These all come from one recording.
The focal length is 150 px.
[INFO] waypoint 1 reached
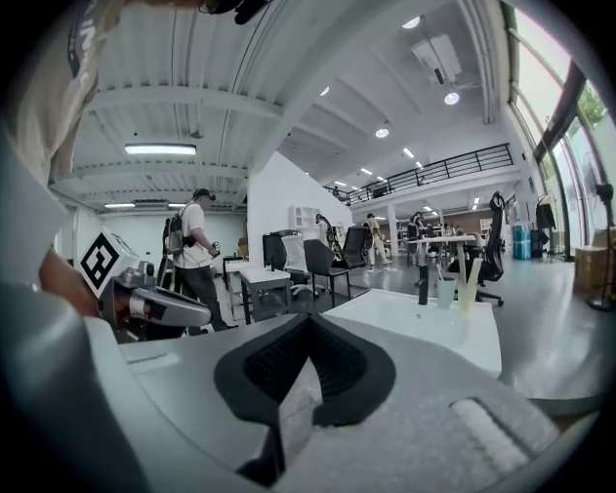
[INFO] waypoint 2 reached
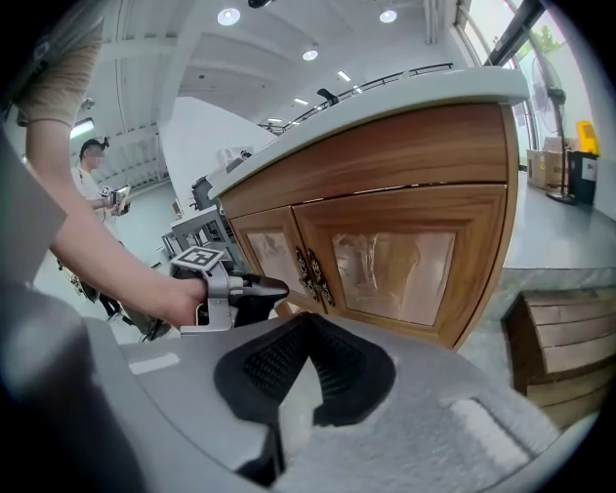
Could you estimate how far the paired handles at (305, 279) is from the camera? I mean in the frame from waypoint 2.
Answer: Maybe 0.30 meters.
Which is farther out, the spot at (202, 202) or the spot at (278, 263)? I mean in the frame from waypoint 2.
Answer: The spot at (202, 202), I'd say.
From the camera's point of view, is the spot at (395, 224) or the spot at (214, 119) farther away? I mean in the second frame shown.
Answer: The spot at (214, 119) is further away.
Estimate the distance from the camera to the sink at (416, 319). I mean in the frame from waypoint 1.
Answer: I'd say 0.42 meters.
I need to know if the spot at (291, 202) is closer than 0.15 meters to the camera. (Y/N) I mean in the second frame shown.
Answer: N
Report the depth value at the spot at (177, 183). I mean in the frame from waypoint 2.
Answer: Looks like 1.81 meters.
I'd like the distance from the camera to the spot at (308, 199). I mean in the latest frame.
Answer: It's about 0.21 meters away.
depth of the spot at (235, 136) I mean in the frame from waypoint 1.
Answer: Approximately 1.84 meters.
